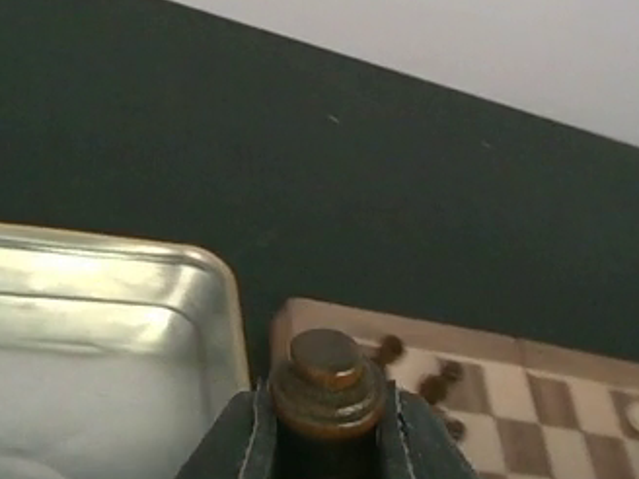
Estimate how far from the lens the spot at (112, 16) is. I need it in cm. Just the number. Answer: 52.6
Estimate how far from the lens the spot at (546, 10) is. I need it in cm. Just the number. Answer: 62.6
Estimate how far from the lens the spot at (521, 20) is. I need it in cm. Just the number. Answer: 63.3
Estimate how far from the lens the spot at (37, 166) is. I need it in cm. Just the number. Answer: 42.2
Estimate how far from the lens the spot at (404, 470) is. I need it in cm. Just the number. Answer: 7.2
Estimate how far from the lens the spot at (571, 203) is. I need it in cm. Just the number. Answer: 61.3
